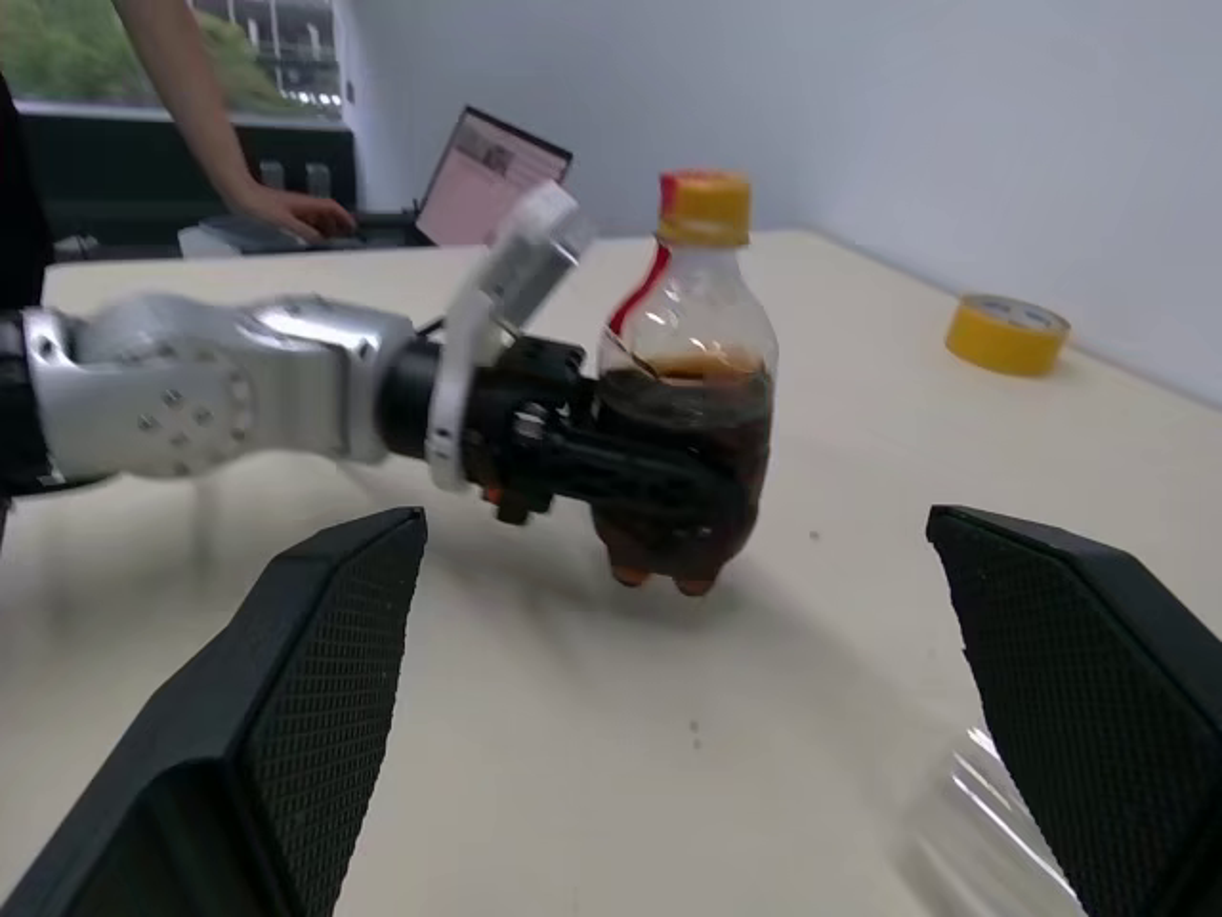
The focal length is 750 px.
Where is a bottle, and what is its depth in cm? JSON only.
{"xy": [690, 342], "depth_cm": 25.1}
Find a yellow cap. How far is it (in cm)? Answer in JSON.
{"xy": [707, 205], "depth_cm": 23.8}
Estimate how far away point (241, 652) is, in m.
0.064
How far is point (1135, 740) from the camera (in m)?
0.064
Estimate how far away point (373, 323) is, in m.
0.274
